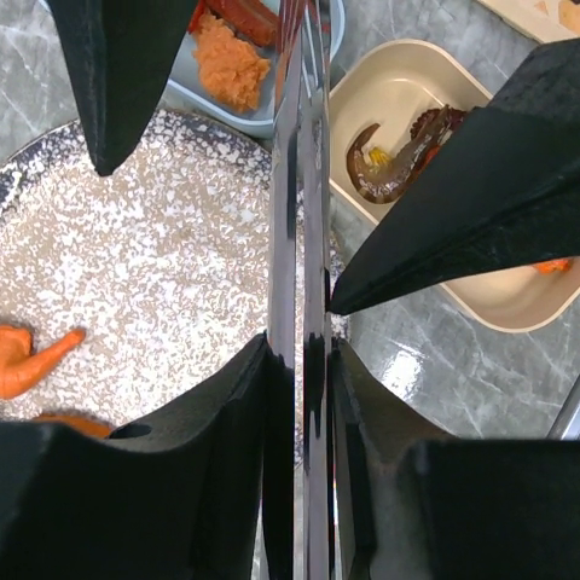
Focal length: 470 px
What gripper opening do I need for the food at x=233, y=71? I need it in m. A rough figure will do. Maybe 0.04 m.
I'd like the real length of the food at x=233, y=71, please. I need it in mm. Around 50 mm long.
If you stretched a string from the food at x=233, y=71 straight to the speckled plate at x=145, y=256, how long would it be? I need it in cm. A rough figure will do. Best guess: 13 cm.
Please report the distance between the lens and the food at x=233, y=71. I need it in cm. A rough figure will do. Approximately 28 cm.
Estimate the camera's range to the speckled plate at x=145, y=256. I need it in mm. Estimated at 316 mm.
